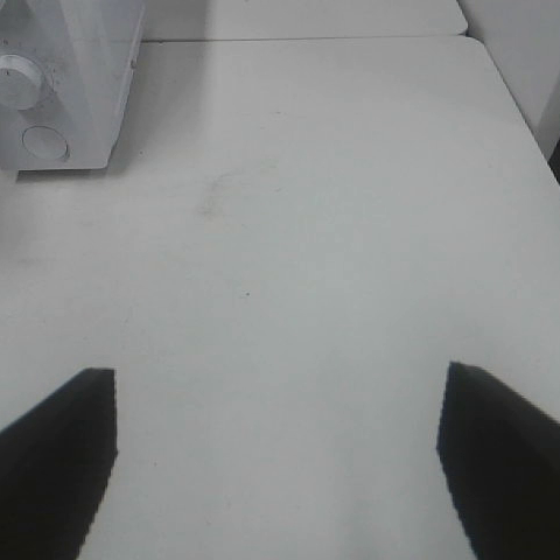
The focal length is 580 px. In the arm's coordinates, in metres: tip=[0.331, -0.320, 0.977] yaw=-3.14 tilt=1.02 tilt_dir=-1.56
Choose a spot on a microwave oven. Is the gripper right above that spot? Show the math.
Microwave oven: at (82, 105)
Spot straight below the gripper: below the picture
Gap right in the picture: about -0.150 m
Gap up in the picture: about 0.330 m
Picture right, in the arm's axes = (cos(yaw), sin(yaw)) = (cos(-3.14), sin(-3.14)) = (-1.000, -0.002)
Picture up, in the arm's axes = (-sin(yaw), cos(yaw)) = (0.002, -1.000)
Move = gap right * picture right + gap up * picture up = -0.150 * (-1.000, -0.002) + 0.330 * (0.002, -1.000) = (0.151, -0.330) m
New position = tip + move = (0.331, -0.320) + (0.151, -0.330) = (0.482, -0.650) m
Distance to move = sqrt(0.151^2 + (-0.330)^2) = 0.363 m
Lined up (within 0.02 m)? 0.363 >= 0.02, so no
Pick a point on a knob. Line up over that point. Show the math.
Knob: at (18, 79)
Spot straight below the gripper: below the picture
Gap right in the picture: about -0.184 m
Gap up in the picture: about 0.314 m
Picture right, in the arm's axes = (cos(yaw), sin(yaw)) = (cos(-3.14), sin(-3.14)) = (-1.000, -0.002)
Picture up, in the arm's axes = (-sin(yaw), cos(yaw)) = (0.002, -1.000)
Move = gap right * picture right + gap up * picture up = -0.184 * (-1.000, -0.002) + 0.314 * (0.002, -1.000) = (0.185, -0.314) m
New position = tip + move = (0.331, -0.320) + (0.185, -0.314) = (0.516, -0.634) m
Distance to move = sqrt(0.185^2 + (-0.314)^2) = 0.364 m
Lined up to begin with (within 0.02 m)? 0.364 >= 0.02, so no
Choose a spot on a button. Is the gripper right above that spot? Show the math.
Button: at (47, 142)
Spot straight below the gripper: below the picture
Gap right in the picture: about -0.187 m
Gap up in the picture: about 0.326 m
Picture right, in the arm's axes = (cos(yaw), sin(yaw)) = (cos(-3.14), sin(-3.14)) = (-1.000, -0.002)
Picture up, in the arm's axes = (-sin(yaw), cos(yaw)) = (0.002, -1.000)
Move = gap right * picture right + gap up * picture up = -0.187 * (-1.000, -0.002) + 0.326 * (0.002, -1.000) = (0.188, -0.326) m
New position = tip + move = (0.331, -0.320) + (0.188, -0.326) = (0.519, -0.646) m
Distance to move = sqrt(0.188^2 + (-0.326)^2) = 0.376 m
Lined up (within 0.02 m)? 0.376 >= 0.02, so no
